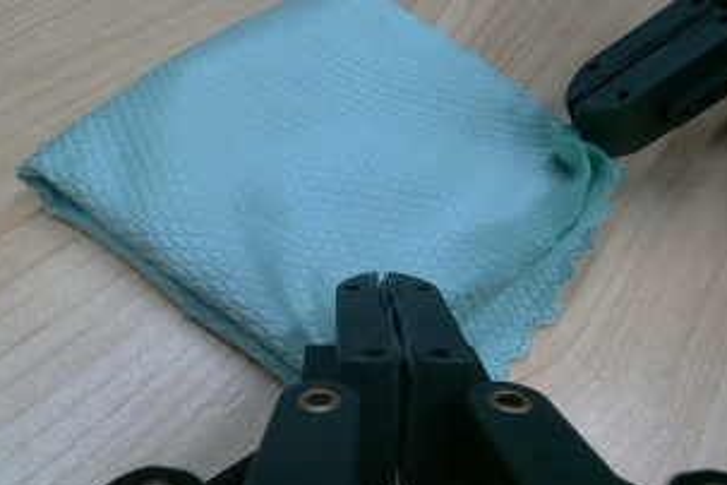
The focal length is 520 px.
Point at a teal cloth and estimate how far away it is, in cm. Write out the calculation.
Position in the image: (322, 152)
Endpoints: (168, 63), (531, 334)
Span in the image = sqrt((531 - 168)^2 + (334 - 63)^2) = 453 px
True span: about 12.0 cm
Depth = focal length * true span / span in the image = 520 * 12.0 / 453 = 13.8 cm
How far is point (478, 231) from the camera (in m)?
0.13
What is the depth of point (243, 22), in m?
0.16
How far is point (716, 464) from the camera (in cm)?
11.9
